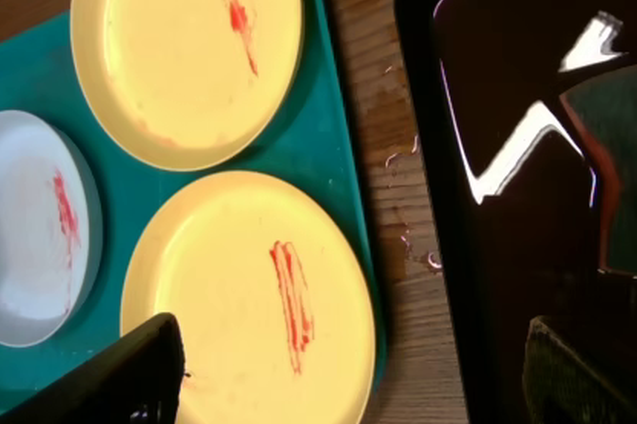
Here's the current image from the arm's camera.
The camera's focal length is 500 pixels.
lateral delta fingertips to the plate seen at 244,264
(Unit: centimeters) About 6.9 cm left.
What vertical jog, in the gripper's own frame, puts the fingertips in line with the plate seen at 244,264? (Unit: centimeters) You'd move 12.0 cm down.
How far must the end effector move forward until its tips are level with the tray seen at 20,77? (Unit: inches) Something like 13.4 in.
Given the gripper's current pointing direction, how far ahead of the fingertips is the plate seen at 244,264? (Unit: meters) About 0.187 m, forward only.
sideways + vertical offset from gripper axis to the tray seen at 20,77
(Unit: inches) It's 11.2 in left and 1.5 in down in the gripper's frame.
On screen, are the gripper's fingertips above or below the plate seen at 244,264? The gripper's fingertips appear below the plate seen at 244,264 in the photo.
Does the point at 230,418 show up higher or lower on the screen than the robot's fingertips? In the 2D image, the point at 230,418 appears lower than the robot's fingertips.
